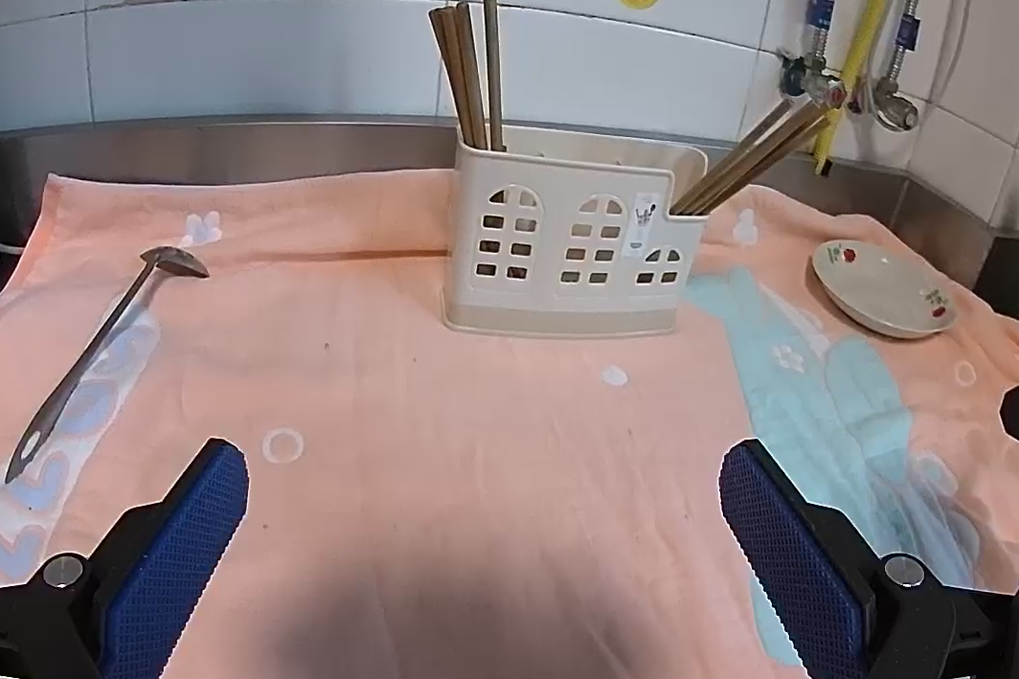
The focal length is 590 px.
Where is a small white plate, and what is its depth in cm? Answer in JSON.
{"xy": [873, 284], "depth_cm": 57.2}
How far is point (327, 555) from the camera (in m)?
0.26
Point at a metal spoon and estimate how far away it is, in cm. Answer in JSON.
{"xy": [161, 259], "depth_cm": 41.0}
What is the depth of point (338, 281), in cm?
47.6
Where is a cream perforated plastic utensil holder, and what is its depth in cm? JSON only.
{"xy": [565, 237], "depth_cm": 40.7}
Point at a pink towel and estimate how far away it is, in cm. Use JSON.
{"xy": [480, 587], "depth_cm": 26.1}
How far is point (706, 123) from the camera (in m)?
0.58
